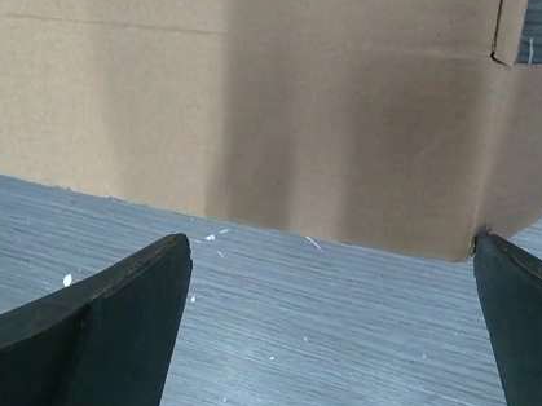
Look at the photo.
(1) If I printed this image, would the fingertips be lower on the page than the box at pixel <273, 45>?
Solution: Yes.
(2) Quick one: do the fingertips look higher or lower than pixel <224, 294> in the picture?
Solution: Higher.
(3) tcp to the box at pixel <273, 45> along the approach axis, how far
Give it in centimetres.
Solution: 3.1 centimetres.
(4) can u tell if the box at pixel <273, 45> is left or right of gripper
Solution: Left.
